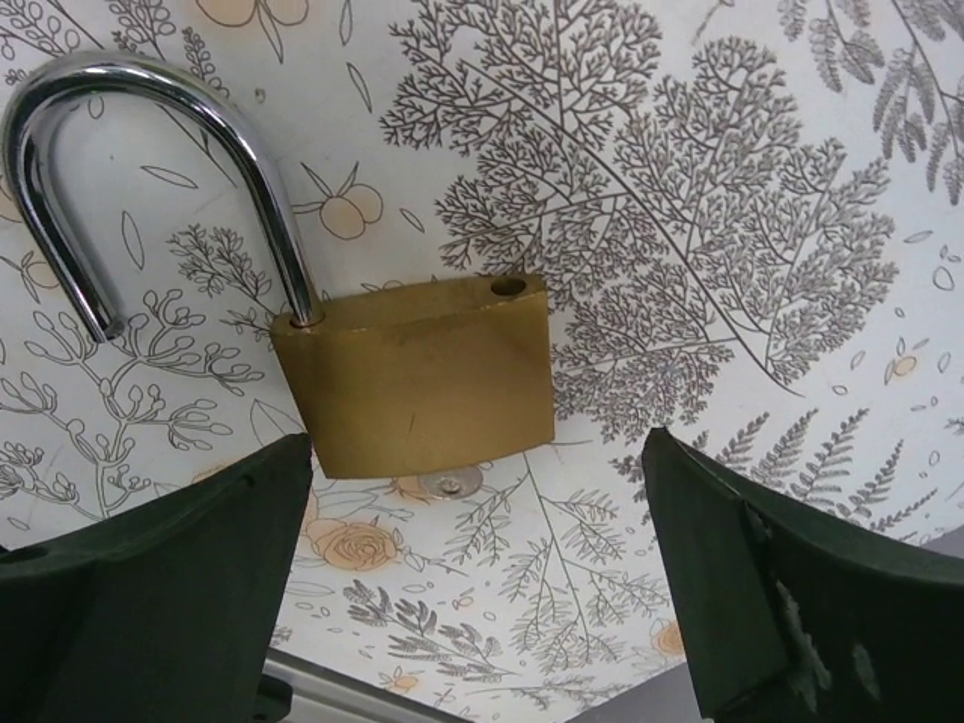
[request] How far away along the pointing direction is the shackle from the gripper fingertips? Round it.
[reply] Moving straight along its axis, the tool tip reaches the level of the shackle after 3 centimeters.
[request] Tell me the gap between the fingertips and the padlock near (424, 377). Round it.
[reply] The Euclidean distance from the gripper fingertips to the padlock near (424, 377) is 2 centimeters.
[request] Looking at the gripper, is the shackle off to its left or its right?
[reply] Horizontally, the shackle is offset from the gripper to the left.
